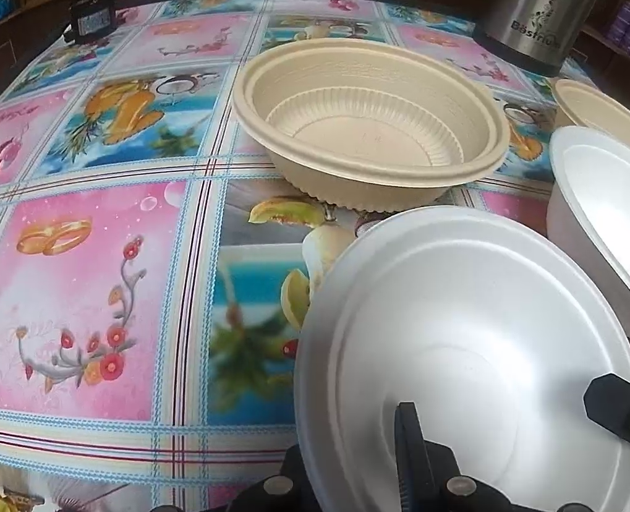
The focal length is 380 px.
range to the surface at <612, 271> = 12.2 cm
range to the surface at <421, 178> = 14.4 cm
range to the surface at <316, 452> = 7.8 cm
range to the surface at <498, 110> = 18.6 cm
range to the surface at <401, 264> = 12.0 cm
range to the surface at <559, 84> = 25.3 cm
